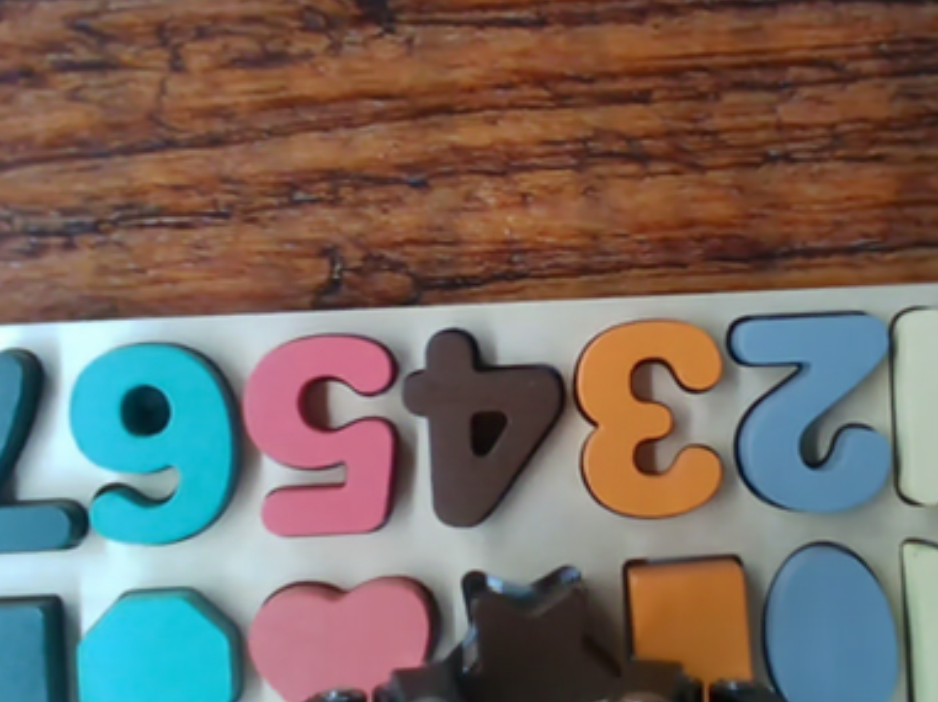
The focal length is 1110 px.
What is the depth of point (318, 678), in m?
0.247
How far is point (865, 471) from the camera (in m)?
0.253
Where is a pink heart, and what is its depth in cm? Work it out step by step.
Pixel: (336, 639)
Endpoints: (249, 647), (431, 633)
Size in pixels = sqrt((431 - 249)**2 + (647 - 633)**2) = 183 px
True size ~ 4.0 cm
Distance from the camera = focal length * true size / size in pixels = 1110 * 4.0 / 183 = 24.3 cm
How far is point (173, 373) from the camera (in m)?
0.245
